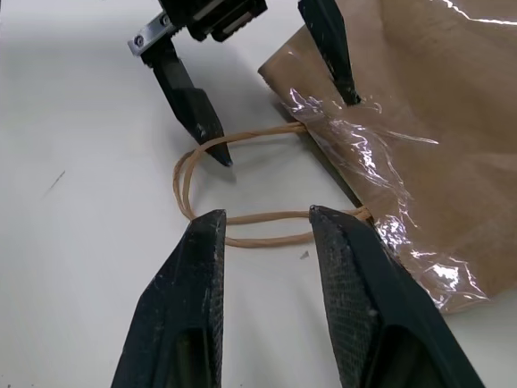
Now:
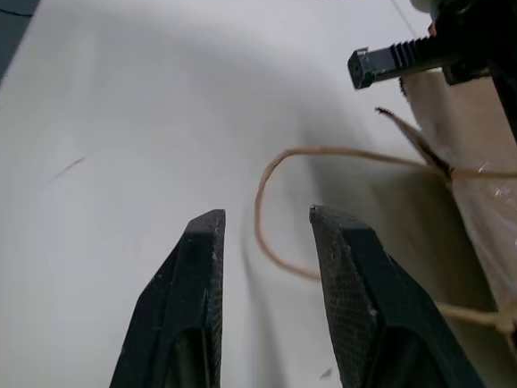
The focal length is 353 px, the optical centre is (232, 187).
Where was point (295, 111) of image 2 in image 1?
[226, 64]
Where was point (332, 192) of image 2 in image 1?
[275, 114]
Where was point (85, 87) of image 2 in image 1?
[49, 115]
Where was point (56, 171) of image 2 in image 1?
[48, 182]
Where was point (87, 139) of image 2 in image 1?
[63, 151]
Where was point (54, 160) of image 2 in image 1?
[44, 175]
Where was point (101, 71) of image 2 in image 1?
[57, 98]
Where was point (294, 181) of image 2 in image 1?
[239, 119]
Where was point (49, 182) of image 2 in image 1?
[46, 192]
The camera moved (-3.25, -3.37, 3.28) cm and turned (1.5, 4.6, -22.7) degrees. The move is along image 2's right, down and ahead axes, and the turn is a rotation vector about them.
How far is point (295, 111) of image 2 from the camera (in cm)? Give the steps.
Match in image 1: (226, 64)
Lens distortion: small
Without the rotation = (226, 64) rotated by (-1.5, -4.6, 22.7) degrees = (244, 76)
Disparity in x = 244 - 295 = -51 px
Pixels from centre = 244 - 232 = 12 px
Depth = (focal length * move right - pixels from centre * move ahead) / disparity = (353 * (-3.25) - 12 * 3.28) / (-51) = (-1147.25 - 39.36) / (-51) = -1186.61 / (-51) = 23.3 cm
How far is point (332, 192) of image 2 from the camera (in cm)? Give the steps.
Match in image 1: (275, 114)
Lens distortion: small
Without the rotation = (275, 114) rotated by (-1.5, -4.6, 22.7) degrees = (270, 140)
Disparity in x = 270 - 332 = -62 px
Pixels from centre = 270 - 232 = 38 px
Depth = (focal length * move right - pixels from centre * move ahead) / disparity = (353 * (-3.25) - 38 * 3.28) / (-62) = (-1147.25 - 124.64) / (-62) = -1271.89 / (-62) = 20.5 cm
